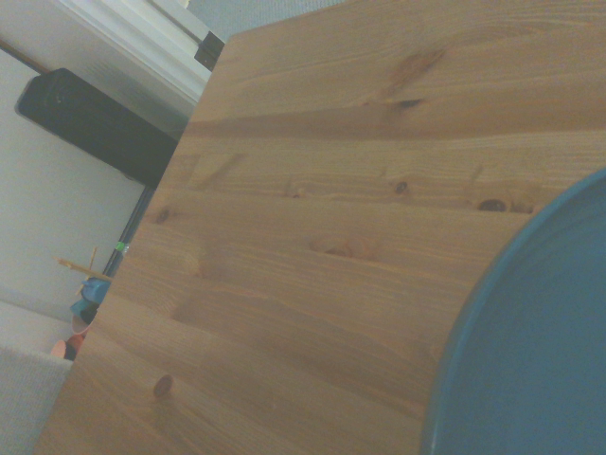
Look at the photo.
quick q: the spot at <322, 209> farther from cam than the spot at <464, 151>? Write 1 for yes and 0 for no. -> 1
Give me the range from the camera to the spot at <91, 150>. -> About 216.5 cm.
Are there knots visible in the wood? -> Yes, several dark knots show in the wood.
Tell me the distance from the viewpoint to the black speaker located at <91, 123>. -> About 208.4 cm.
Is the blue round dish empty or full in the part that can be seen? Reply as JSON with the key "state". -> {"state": "empty"}
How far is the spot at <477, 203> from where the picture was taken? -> About 38.0 cm.
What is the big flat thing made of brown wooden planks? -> It looks like a wooden table.
